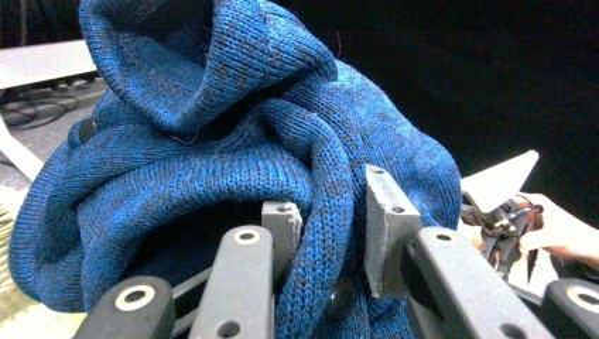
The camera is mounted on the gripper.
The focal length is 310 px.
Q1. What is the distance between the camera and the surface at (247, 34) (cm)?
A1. 8.0

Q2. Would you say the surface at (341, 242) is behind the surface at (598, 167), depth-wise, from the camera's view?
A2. No.

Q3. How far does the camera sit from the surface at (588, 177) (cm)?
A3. 60.6

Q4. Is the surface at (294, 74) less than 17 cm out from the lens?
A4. Yes.

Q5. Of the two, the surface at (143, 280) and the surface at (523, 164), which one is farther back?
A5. surface at (523, 164)

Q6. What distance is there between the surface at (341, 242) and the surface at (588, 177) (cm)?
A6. 77.4

